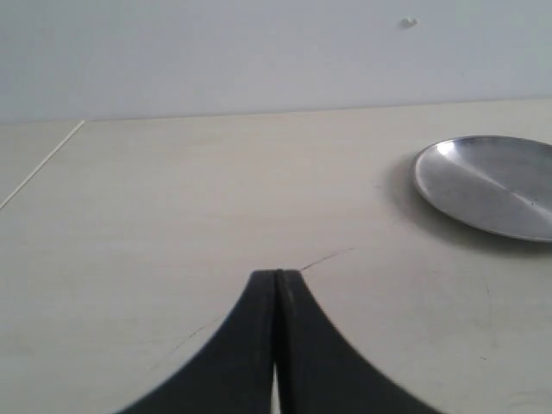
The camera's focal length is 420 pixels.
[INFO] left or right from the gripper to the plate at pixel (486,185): Right
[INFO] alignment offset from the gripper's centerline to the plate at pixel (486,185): Right by 232 mm; down by 91 mm
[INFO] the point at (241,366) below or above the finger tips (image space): Below
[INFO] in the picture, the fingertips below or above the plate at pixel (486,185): Below
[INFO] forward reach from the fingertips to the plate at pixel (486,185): 341 mm
